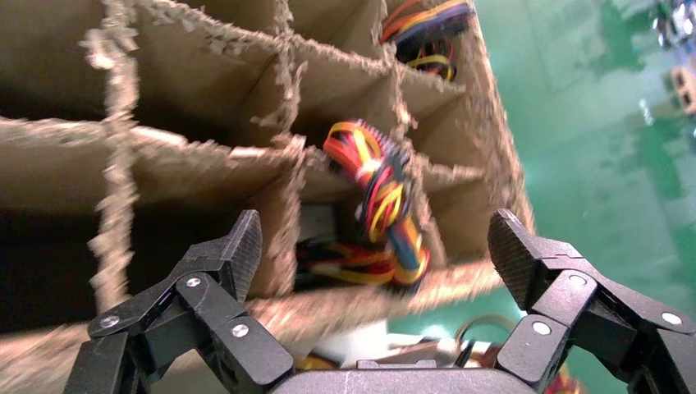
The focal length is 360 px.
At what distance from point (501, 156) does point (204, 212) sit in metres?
0.249

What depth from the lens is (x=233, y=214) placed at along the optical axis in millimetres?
283

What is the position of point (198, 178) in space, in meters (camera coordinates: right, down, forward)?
(-0.086, -0.013, 0.201)

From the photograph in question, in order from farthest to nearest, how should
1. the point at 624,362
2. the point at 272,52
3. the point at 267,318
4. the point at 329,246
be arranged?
the point at 329,246, the point at 272,52, the point at 267,318, the point at 624,362

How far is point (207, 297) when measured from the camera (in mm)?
93

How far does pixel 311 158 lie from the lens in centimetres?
21.4

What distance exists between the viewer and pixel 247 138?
0.266 m

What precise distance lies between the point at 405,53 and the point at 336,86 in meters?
0.073

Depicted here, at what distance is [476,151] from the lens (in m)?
0.321

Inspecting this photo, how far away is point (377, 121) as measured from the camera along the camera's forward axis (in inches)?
10.97

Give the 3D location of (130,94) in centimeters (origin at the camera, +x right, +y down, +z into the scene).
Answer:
(-10.4, -5.0, 16.9)

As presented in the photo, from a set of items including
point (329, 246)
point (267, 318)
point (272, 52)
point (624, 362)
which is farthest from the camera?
point (329, 246)

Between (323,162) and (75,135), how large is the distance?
122 millimetres

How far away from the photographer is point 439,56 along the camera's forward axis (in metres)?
0.317

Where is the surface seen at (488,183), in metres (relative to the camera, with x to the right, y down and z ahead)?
(0.121, -0.015, 0.313)

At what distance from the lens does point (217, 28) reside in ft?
0.673

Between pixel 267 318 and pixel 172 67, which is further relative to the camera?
pixel 172 67

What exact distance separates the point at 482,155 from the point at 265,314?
0.778 feet

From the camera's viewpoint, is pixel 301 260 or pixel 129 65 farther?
pixel 301 260

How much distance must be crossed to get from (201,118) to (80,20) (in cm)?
11.5

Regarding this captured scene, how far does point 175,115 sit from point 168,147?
0.425ft

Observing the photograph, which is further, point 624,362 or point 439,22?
point 439,22

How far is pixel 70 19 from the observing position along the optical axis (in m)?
0.180
